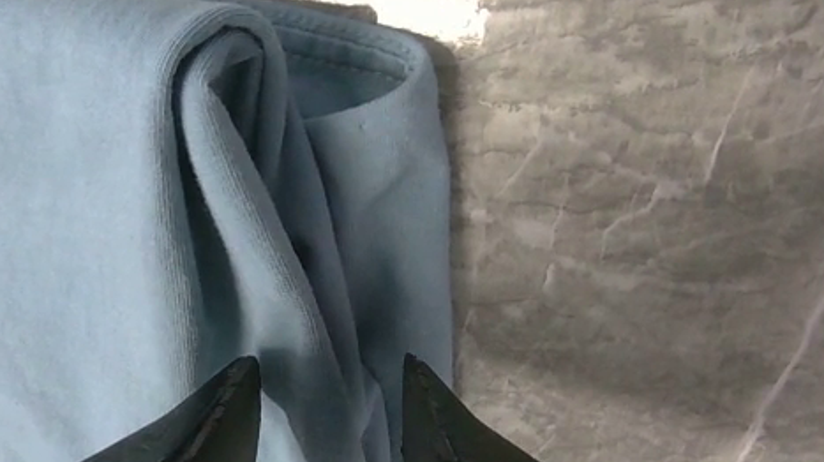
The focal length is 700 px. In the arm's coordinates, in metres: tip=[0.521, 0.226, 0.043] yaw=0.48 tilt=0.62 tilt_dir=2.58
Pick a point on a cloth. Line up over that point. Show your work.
Cloth: pixel (69, 189)
Where the gripper would land: (328, 373)
Error right in the picture ~ -0.050 m
Error up in the picture ~ 0.040 m
Picture right, in the arm's axes = (cos(yaw), sin(yaw)) = (cos(0.48), sin(0.48)) = (0.887, 0.462)
Picture up, in the arm's axes = (-sin(yaw), cos(yaw)) = (-0.462, 0.887)
Move = error right * picture right + error up * picture up = -0.050 * (0.887, 0.462) + 0.040 * (-0.462, 0.887) = (-0.063, 0.012) m
Target = tip + move = (0.521, 0.226) + (-0.063, 0.012) = (0.458, 0.238) m
Length of the move = sqrt((-0.063)**2 + 0.012**2) = 0.064 m
Lined up already (within 0.02 m)? 0.064 >= 0.02, so no
